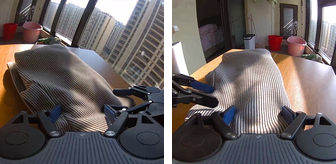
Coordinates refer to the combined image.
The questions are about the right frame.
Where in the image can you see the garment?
(249,78)

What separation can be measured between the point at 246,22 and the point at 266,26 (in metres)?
0.503

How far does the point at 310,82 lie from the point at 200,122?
27.3 centimetres

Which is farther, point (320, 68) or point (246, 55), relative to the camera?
point (320, 68)

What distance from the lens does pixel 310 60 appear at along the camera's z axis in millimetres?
356

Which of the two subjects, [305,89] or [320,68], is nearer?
[305,89]

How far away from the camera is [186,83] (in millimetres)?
170

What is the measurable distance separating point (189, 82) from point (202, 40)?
181.3 centimetres

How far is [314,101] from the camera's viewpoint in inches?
7.21

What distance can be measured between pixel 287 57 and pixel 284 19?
6.954ft

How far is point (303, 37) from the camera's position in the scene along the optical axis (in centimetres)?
194.8

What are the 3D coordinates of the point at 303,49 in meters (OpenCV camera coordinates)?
(0.983, -0.667, 1.643)

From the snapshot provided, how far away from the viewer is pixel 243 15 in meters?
1.890

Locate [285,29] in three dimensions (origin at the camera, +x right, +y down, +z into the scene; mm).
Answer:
(757, -1319, 1991)

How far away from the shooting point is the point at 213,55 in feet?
6.393

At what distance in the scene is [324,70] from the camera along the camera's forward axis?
29.1cm

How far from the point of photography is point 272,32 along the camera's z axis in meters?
2.063

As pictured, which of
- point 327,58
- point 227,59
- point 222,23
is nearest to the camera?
point 227,59
